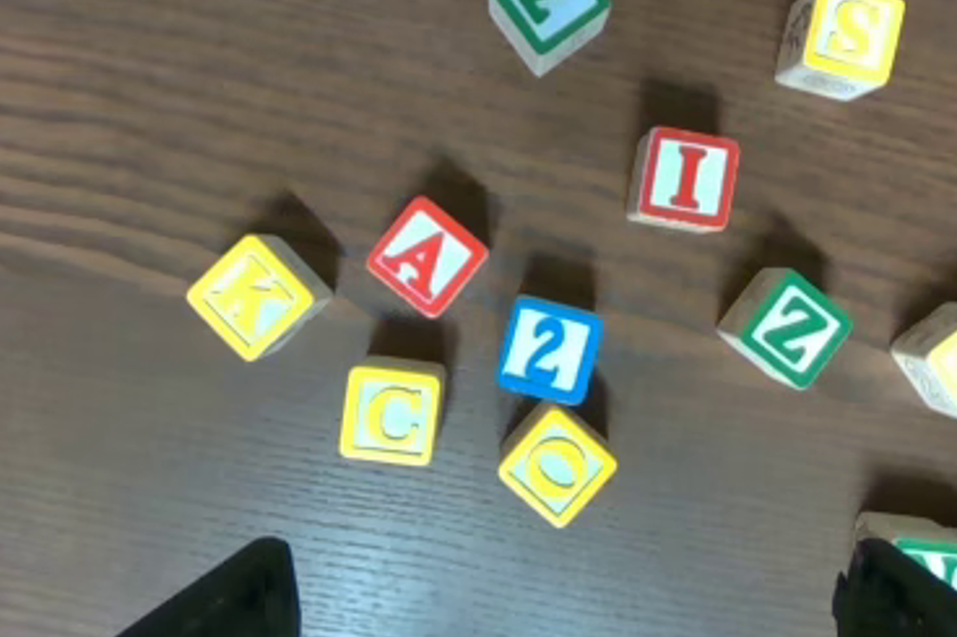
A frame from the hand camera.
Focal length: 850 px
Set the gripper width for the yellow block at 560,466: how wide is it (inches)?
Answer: 1.3 inches.
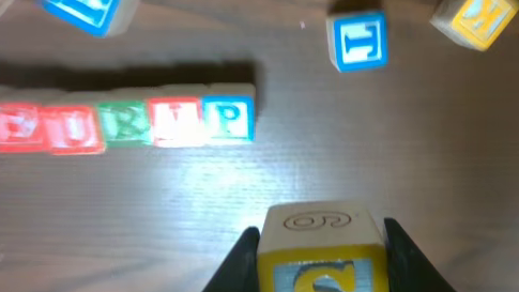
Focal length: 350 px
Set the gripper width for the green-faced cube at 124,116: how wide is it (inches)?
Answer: 1.1 inches.
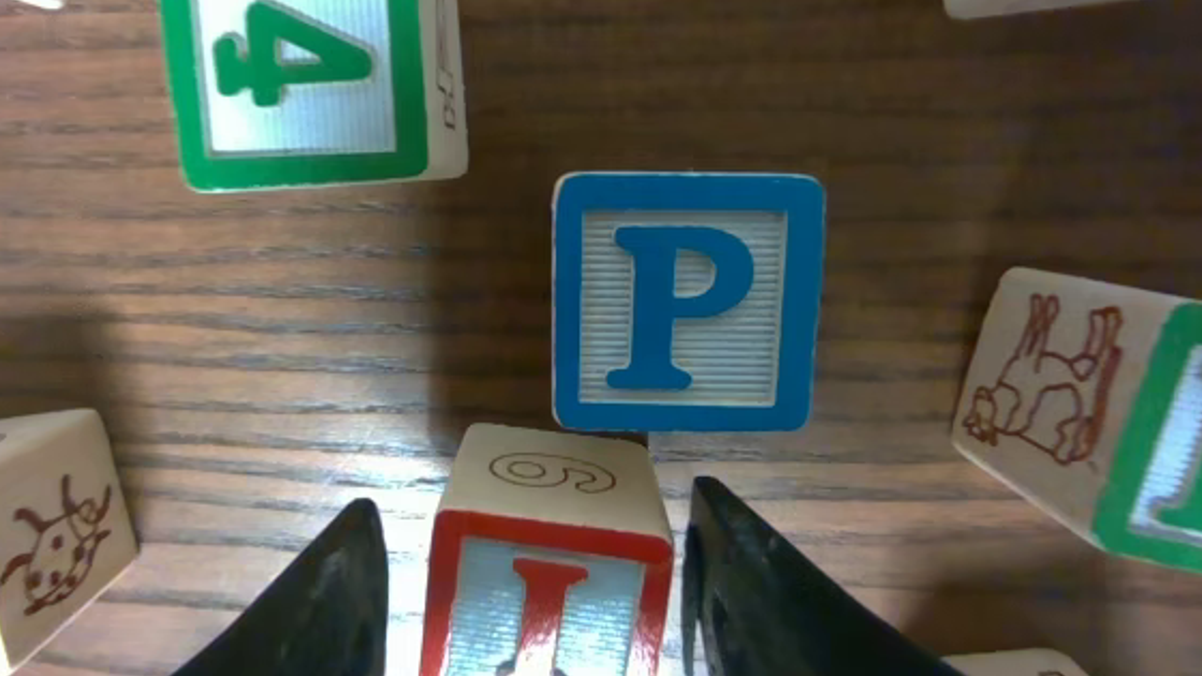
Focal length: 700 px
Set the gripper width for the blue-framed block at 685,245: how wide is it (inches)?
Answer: 1.2 inches.
